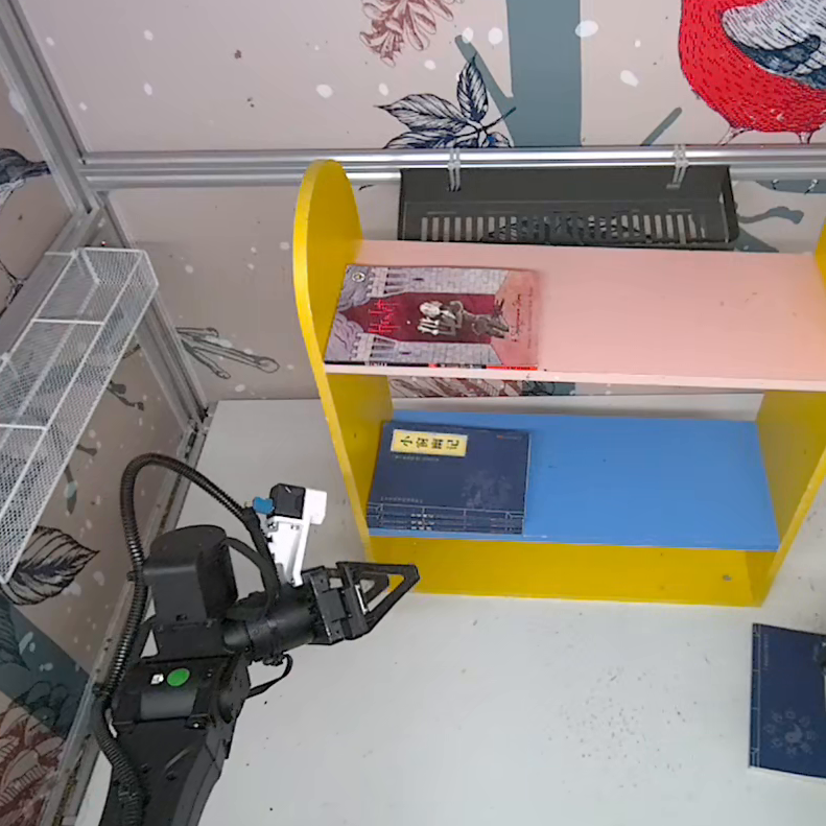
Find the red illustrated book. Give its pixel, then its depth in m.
(387, 314), 0.733 m
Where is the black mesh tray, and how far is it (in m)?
(493, 207), 0.974 m
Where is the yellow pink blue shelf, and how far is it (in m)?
(681, 404), 1.214 m
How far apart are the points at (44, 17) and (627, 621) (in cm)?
95.7
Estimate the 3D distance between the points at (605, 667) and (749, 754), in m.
0.190
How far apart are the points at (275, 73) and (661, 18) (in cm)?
45.0
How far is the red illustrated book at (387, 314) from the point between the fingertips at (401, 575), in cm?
25.3
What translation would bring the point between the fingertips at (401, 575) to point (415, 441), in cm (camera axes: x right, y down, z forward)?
-1.4, -13.8, 20.4
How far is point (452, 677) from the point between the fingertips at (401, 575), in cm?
24.9
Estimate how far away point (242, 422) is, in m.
1.234
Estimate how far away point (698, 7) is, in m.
0.843
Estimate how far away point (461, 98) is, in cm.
91.5
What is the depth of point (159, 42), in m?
0.856
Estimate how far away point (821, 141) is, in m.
0.948
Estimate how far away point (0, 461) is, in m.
0.751
